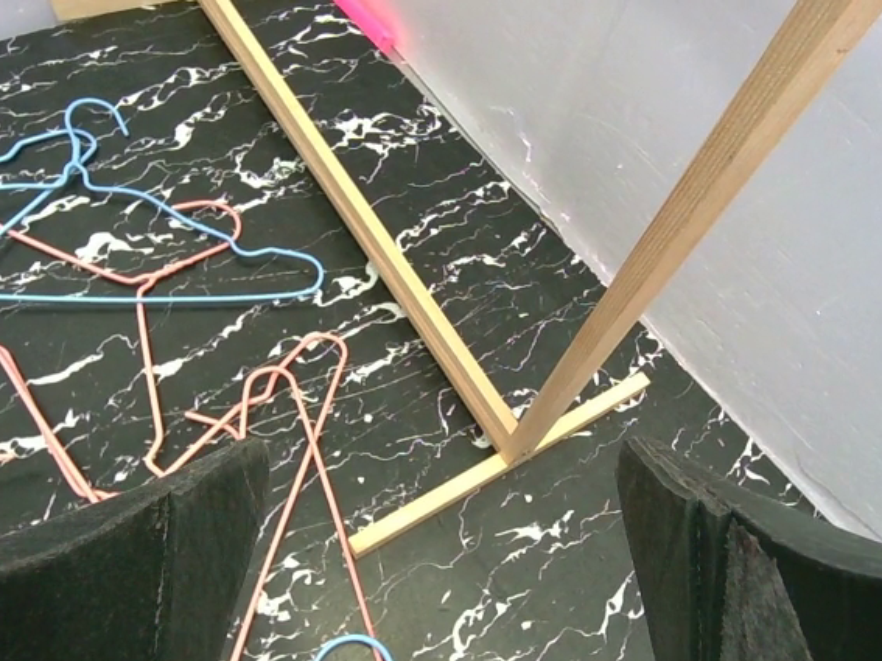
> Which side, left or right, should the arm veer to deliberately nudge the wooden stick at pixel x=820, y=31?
Right
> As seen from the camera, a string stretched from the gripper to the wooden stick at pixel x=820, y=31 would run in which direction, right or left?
Right
